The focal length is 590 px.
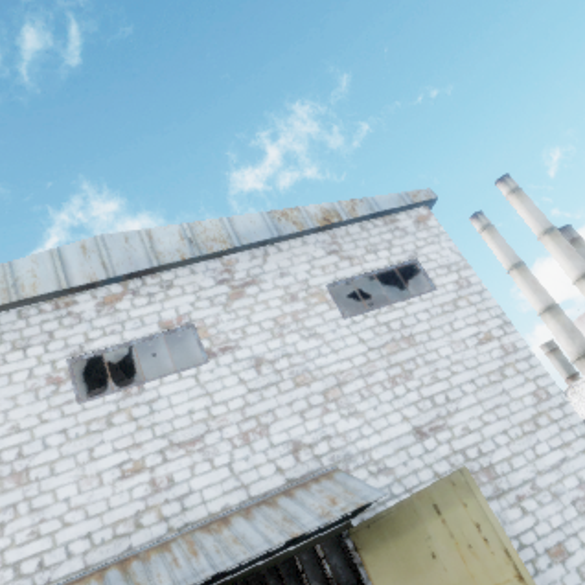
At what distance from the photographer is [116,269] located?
44.6 feet

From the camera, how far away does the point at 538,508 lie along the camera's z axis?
1332 cm

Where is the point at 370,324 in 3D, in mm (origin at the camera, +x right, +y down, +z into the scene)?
(1866, 745, 14779)

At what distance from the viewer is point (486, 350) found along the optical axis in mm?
15166

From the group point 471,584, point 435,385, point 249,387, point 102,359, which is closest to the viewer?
point 471,584

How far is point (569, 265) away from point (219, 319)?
61.2 m

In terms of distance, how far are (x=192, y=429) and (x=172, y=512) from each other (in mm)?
1604

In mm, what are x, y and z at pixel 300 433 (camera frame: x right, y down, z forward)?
(124, 2934, 12930)

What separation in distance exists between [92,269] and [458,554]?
9.35m

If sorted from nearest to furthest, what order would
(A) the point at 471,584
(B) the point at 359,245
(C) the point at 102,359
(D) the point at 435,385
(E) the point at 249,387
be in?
(A) the point at 471,584
(E) the point at 249,387
(D) the point at 435,385
(B) the point at 359,245
(C) the point at 102,359

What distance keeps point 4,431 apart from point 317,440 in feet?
20.6

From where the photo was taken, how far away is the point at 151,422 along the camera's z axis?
40.3ft

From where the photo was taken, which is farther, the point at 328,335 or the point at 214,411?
the point at 328,335

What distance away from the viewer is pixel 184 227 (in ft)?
48.2

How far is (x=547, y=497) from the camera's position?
1350cm

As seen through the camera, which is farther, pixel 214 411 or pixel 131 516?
pixel 214 411

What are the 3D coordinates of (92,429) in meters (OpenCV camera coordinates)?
(-4.04, 2.71, 11.94)

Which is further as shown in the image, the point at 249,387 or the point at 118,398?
the point at 249,387

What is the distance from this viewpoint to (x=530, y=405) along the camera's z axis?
14.6 meters

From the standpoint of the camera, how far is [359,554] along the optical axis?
1190cm

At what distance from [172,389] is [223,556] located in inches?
147

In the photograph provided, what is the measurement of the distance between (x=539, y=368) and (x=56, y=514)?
11433mm

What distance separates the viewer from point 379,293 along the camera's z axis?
20489 millimetres
